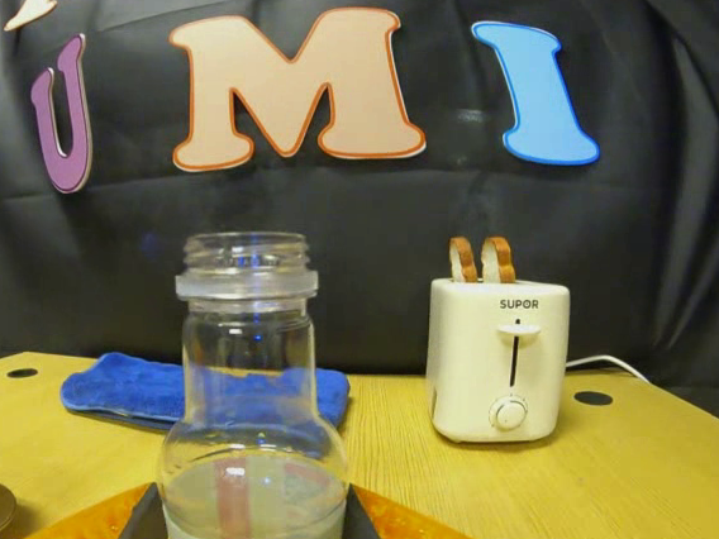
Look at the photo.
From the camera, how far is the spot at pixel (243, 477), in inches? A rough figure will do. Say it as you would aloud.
Three inches.
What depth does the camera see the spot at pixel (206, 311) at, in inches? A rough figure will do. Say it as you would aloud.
Four inches.
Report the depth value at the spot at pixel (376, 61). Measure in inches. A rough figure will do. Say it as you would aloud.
Twenty-one inches.
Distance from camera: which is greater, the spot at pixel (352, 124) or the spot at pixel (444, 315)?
The spot at pixel (352, 124).
